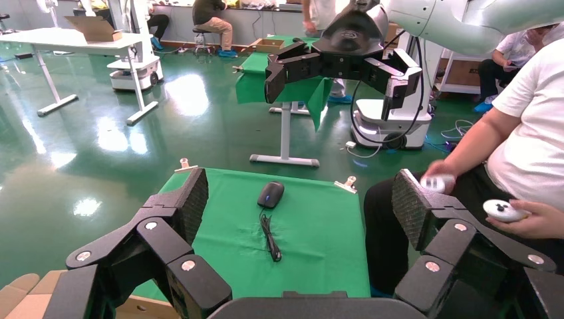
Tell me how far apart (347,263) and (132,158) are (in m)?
2.15

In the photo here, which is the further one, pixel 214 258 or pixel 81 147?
pixel 81 147

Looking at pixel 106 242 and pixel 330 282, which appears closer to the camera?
pixel 106 242

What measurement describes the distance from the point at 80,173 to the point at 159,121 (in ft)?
2.99

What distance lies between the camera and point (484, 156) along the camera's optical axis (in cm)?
71.5

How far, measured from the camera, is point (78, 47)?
2451mm

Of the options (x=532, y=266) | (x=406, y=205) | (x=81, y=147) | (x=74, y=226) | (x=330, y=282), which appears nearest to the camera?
(x=532, y=266)

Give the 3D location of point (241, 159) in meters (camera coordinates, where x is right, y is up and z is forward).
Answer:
(-0.330, 0.031, 2.335)

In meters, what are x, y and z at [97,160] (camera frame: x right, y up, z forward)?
(-1.464, 0.020, 2.270)

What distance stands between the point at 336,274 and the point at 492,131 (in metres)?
0.52

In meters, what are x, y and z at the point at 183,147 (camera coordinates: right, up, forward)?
(-0.845, 0.129, 2.457)

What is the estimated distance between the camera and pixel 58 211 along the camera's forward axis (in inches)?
71.07

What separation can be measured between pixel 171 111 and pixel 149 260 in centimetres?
319.3

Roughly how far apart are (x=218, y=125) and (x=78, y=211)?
137.6cm

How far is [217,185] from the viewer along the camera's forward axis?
887mm

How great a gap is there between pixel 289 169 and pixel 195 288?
201.9cm

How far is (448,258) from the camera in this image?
8.7 centimetres

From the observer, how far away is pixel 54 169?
7.057 feet

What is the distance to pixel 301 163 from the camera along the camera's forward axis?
212.8cm

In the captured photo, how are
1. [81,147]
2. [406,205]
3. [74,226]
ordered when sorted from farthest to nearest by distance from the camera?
[81,147], [74,226], [406,205]

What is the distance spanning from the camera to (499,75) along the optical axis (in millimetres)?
2609

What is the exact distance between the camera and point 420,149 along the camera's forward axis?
240.2cm

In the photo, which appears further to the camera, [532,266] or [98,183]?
[98,183]
